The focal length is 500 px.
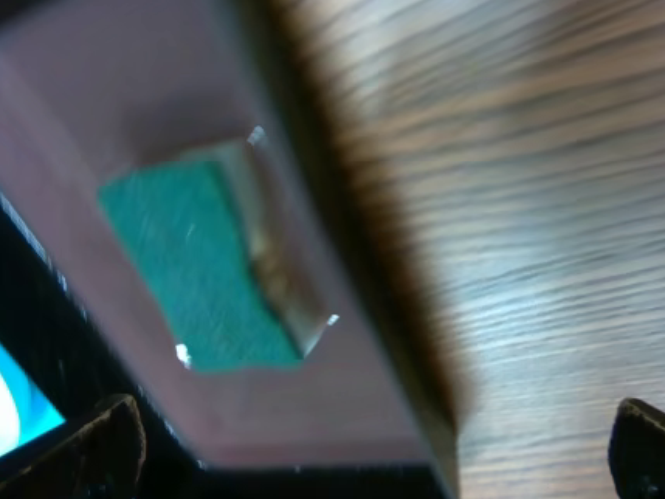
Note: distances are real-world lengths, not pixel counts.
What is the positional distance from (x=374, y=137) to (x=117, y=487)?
0.429 feet

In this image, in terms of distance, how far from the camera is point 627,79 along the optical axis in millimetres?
142

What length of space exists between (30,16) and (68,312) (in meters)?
0.144

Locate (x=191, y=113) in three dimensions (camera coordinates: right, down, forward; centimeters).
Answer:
(-5.3, -5.2, 19.6)

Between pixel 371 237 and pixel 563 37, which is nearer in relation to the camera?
pixel 563 37

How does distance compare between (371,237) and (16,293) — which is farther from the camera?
(16,293)

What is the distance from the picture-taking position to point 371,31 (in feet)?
0.528

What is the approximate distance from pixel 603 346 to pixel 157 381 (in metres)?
0.232

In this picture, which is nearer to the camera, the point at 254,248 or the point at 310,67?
the point at 310,67

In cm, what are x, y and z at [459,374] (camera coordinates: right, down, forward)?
(5.7, 5.6, 22.3)

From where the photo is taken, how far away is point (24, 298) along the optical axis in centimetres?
25.5

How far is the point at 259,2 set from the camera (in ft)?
0.549

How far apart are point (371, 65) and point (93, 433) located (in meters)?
0.133

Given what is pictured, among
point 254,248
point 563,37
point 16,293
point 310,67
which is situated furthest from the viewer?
point 16,293

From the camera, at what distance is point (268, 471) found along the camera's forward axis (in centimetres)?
30.6

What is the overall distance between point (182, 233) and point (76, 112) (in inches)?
2.86

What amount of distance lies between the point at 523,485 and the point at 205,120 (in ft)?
0.746

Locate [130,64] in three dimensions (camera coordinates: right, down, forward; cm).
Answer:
(-7.5, -7.0, 19.3)

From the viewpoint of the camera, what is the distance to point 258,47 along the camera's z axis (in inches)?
6.81

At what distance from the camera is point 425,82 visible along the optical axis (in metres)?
0.163

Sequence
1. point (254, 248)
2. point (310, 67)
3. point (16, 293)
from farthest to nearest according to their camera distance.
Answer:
point (16, 293)
point (254, 248)
point (310, 67)

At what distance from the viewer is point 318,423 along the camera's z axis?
0.880 ft

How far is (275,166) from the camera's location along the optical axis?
196 mm
